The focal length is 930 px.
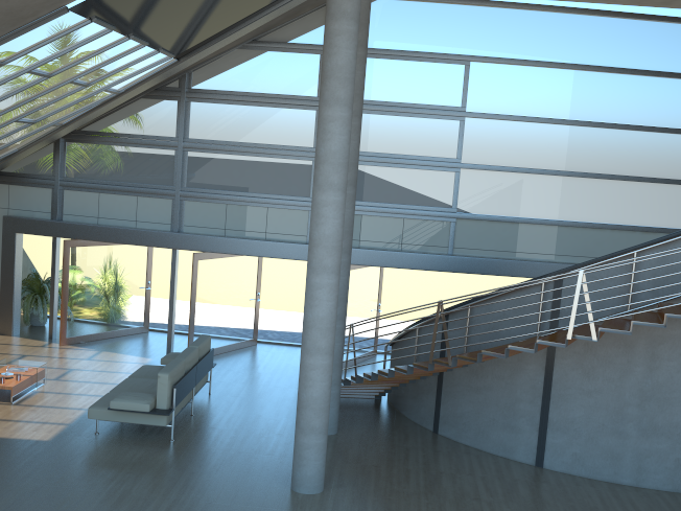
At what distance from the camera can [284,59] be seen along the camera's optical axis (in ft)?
53.7

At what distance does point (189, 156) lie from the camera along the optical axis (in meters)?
16.7

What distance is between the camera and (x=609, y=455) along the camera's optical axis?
11.8 m

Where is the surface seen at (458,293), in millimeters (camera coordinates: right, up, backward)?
(3610, -1159, -28530)

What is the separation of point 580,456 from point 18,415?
24.8ft

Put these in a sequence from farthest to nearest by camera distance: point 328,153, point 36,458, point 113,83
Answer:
point 113,83
point 36,458
point 328,153

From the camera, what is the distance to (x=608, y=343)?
1169cm

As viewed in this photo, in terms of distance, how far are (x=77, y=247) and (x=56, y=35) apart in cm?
683

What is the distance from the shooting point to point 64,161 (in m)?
17.3

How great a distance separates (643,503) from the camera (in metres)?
11.1

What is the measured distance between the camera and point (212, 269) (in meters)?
16.9

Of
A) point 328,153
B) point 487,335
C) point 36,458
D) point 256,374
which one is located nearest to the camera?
point 328,153

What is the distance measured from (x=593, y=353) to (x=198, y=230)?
7.88 meters

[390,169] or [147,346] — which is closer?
[390,169]

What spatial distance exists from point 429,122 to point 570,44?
281cm

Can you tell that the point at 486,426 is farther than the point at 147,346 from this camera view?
No

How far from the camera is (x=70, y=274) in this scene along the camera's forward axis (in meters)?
17.0

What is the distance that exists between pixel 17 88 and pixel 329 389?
6009mm

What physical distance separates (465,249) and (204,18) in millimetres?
6276

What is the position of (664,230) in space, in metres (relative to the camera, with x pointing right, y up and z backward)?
(5.84, 0.45, -16.80)

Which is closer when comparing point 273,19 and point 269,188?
point 273,19

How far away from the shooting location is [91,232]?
1692 cm

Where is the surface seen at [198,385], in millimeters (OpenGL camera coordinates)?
(-2127, -1947, -13859)
